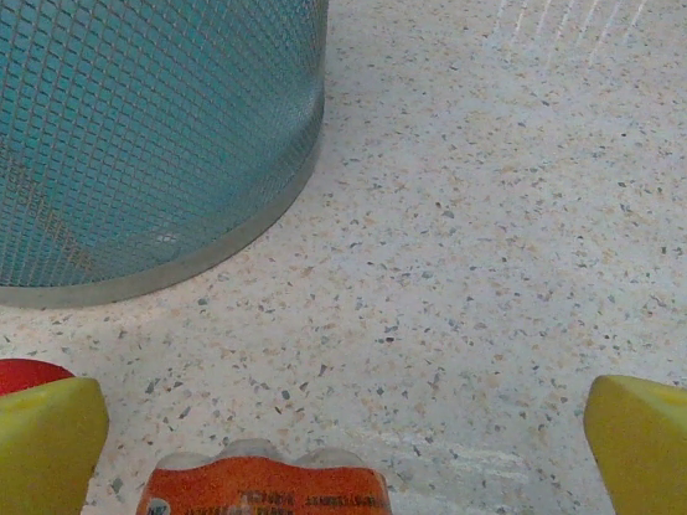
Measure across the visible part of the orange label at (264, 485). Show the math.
Actual size ≈ 5.2 cm
Endpoints: (146, 485), (385, 485)
Apparent size = 385 - 146 = 239 px
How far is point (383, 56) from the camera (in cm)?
30.3
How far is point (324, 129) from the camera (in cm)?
25.9
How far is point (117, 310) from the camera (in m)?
0.189
